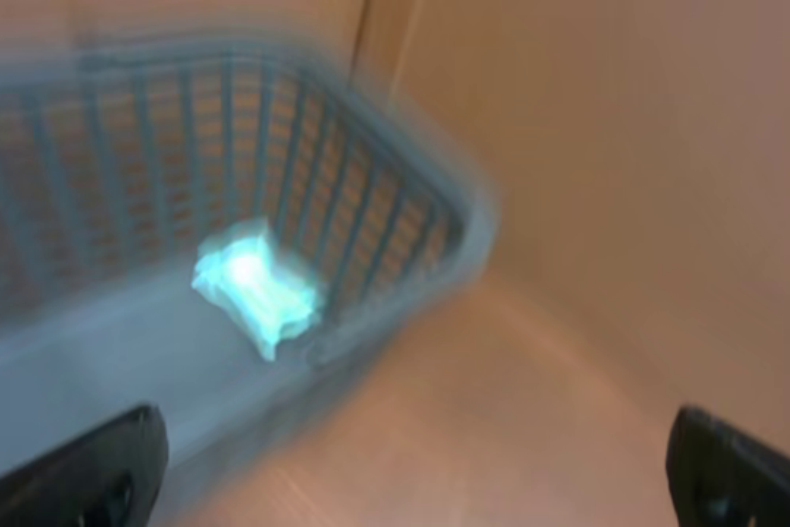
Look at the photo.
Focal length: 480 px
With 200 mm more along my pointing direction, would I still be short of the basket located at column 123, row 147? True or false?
true

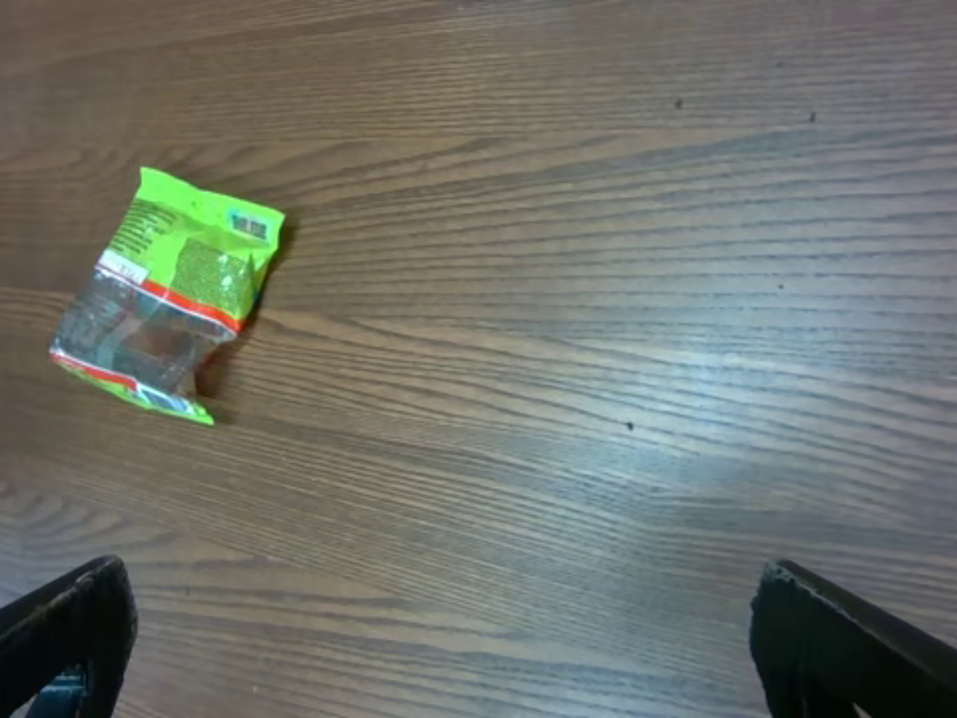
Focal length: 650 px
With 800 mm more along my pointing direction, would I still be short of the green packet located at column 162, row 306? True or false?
false

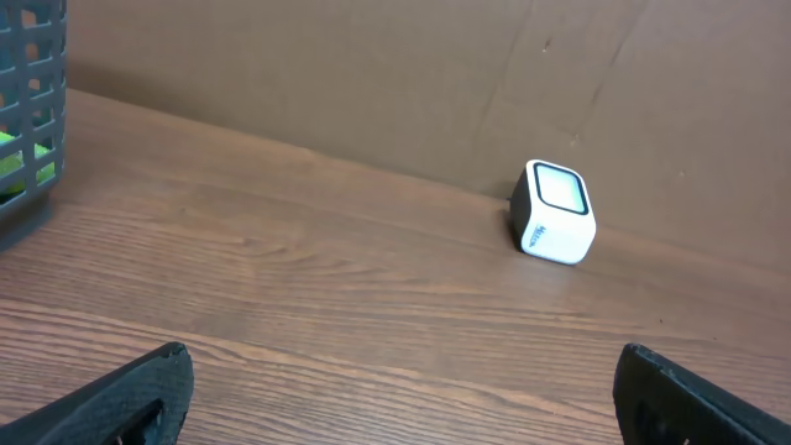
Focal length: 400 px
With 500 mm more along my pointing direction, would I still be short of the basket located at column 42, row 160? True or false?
false

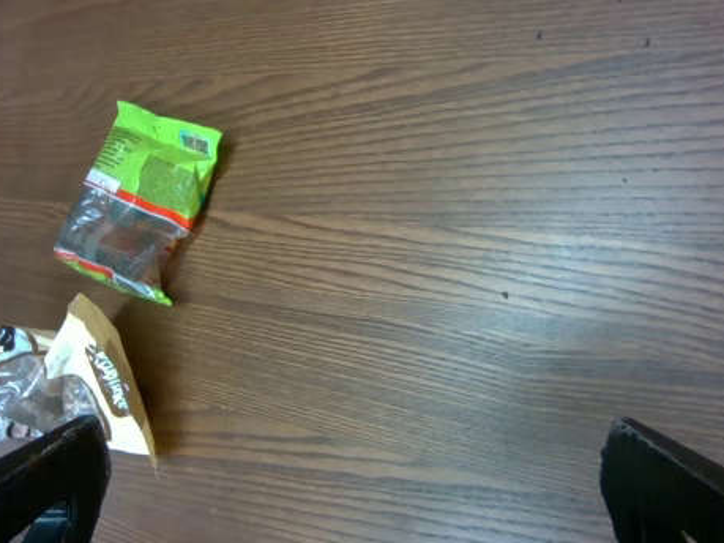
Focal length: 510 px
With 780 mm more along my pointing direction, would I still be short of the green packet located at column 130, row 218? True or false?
false

